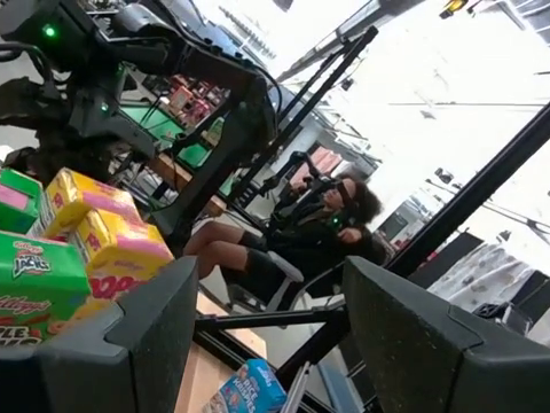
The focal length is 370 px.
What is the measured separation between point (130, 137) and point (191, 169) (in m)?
1.527

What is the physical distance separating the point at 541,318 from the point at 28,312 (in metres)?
3.376

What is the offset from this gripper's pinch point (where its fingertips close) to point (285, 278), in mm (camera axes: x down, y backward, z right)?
(348, -1809, 51)

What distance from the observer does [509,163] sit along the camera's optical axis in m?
0.657

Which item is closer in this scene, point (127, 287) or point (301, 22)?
point (127, 287)

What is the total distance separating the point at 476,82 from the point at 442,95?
17.37 inches

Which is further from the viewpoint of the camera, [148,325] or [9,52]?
[9,52]

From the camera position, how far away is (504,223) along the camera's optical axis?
4170 mm

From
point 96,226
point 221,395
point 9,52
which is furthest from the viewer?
point 221,395

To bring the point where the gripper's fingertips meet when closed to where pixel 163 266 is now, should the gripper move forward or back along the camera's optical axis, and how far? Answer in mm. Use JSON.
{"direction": "forward", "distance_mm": 192}

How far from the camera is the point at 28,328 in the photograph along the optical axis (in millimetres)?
193

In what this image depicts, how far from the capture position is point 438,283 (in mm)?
3738

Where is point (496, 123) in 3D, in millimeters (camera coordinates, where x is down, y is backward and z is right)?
(-1017, -4778, 2700)

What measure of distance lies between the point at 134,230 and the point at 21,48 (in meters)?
0.210

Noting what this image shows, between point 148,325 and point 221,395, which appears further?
point 221,395

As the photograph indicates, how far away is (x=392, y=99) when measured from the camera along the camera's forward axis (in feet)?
17.770

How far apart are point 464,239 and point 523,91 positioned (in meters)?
2.053

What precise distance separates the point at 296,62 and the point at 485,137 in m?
2.588

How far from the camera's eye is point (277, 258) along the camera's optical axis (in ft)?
6.359

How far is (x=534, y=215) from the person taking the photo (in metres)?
4.115

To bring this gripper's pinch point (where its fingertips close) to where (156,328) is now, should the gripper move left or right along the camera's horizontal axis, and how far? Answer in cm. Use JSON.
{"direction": "left", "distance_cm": 2.2}

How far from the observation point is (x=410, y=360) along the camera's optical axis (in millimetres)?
75

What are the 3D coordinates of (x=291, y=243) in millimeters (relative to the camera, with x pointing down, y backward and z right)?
(197, -1976, 82)

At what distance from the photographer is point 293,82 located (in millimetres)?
5285

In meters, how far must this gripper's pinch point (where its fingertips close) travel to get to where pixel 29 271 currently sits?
0.143

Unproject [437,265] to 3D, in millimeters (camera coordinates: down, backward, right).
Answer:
(572, -3726, 1557)

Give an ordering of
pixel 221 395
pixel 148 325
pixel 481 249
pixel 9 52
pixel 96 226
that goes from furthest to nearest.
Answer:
1. pixel 481 249
2. pixel 221 395
3. pixel 9 52
4. pixel 96 226
5. pixel 148 325
